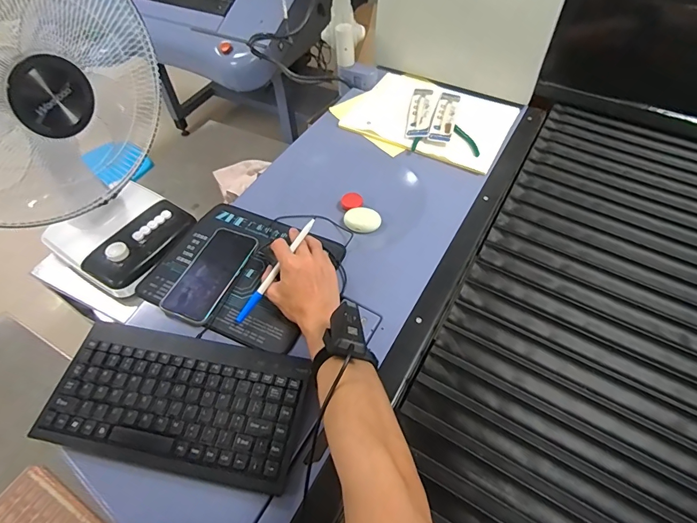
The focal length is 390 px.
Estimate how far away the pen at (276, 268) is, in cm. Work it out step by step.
Edges: (314, 219), (237, 322)
Actual size across the view: about 17.8 cm
Size in pixels = sqrt((314 - 237)^2 + (322 - 219)^2) = 129 px
Depth = focal length * actual size / size in pixels = 390 * 17.8 / 129 = 53.8 cm
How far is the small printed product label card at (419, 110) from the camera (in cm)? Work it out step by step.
Edges: (422, 88), (416, 138)
Actual size across the view: about 10.5 cm
Size in pixels = sqrt((422 - 416)^2 + (138 - 88)^2) = 50 px
Depth = focal length * actual size / size in pixels = 390 * 10.5 / 50 = 81.9 cm
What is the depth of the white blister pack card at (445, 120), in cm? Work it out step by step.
Edges: (450, 93), (437, 141)
Actual size across the view: about 10.3 cm
Size in pixels = sqrt((450 - 437)^2 + (141 - 93)^2) = 50 px
Depth = focal length * actual size / size in pixels = 390 * 10.3 / 50 = 80.3 cm
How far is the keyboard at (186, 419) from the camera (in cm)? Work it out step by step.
Edges: (56, 385), (295, 441)
Actual size across the view: about 28.9 cm
Size in pixels = sqrt((295 - 56)^2 + (441 - 385)^2) = 245 px
Depth = focal length * actual size / size in pixels = 390 * 28.9 / 245 = 46.0 cm
